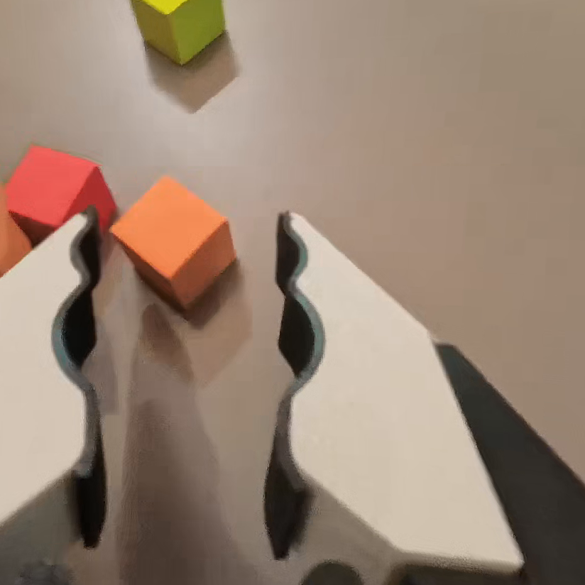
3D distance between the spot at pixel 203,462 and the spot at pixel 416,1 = 7.4 inches.
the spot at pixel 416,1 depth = 9.0 inches.
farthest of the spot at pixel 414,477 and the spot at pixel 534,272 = The spot at pixel 534,272.
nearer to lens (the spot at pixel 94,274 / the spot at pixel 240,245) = The spot at pixel 94,274.
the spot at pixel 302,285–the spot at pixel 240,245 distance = 3.3 inches.
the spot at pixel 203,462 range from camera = 6.3 inches.
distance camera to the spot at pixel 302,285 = 4.2 inches.
